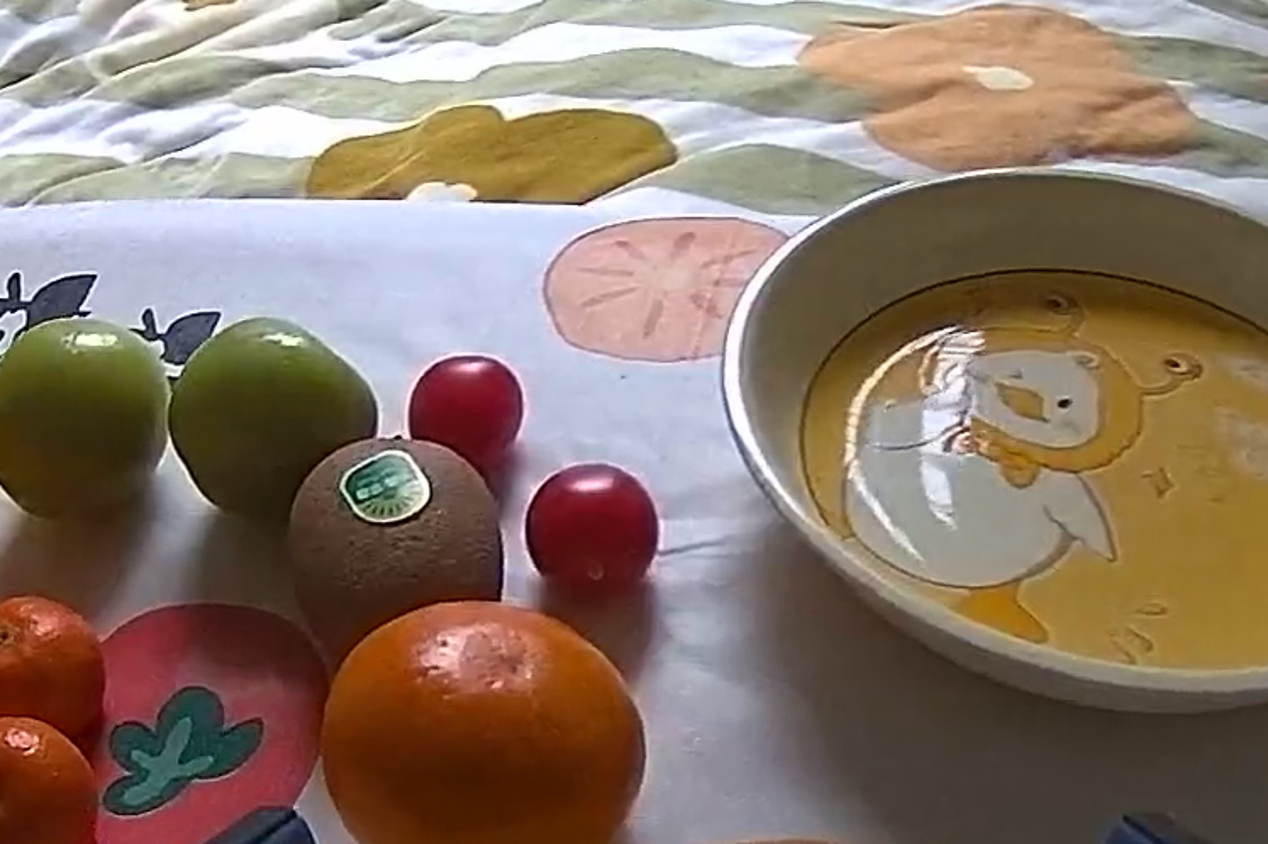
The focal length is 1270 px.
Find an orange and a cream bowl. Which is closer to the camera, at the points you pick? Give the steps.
Orange: pixel (483, 748), depth ≈ 22.4 cm
Cream bowl: pixel (926, 234), depth ≈ 37.2 cm
Comparison: 22.4 < 37.2
Closer: orange
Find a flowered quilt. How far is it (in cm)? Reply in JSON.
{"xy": [756, 36], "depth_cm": 94.0}
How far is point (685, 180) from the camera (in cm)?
77.6
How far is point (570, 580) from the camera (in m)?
0.29
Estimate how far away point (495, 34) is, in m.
0.99
